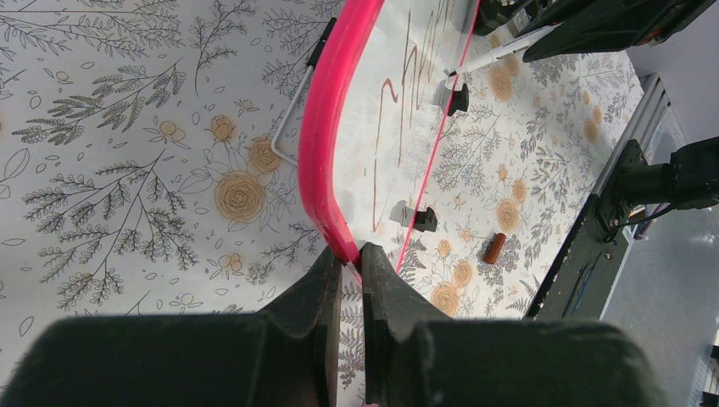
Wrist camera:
Q: Distance between end-effector fingertips and the marker at x=525, y=41? Report lengths in centimetres. Use a full sentence.
A: The separation between the fingertips and the marker at x=525, y=41 measures 23.6 cm.
